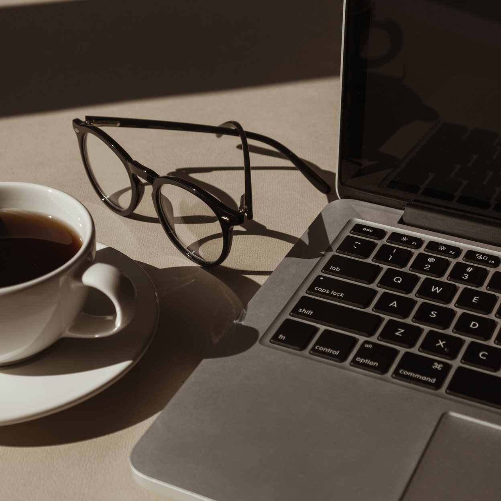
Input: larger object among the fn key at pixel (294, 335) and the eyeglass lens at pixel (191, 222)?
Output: Looks like the eyeglass lens.
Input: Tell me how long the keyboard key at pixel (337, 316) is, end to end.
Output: It's 3.5 centimeters long.
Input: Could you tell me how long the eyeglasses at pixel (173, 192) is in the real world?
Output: Best guess, 13.0 centimeters.
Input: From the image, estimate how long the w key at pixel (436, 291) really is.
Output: It's about 1.6 centimeters long.
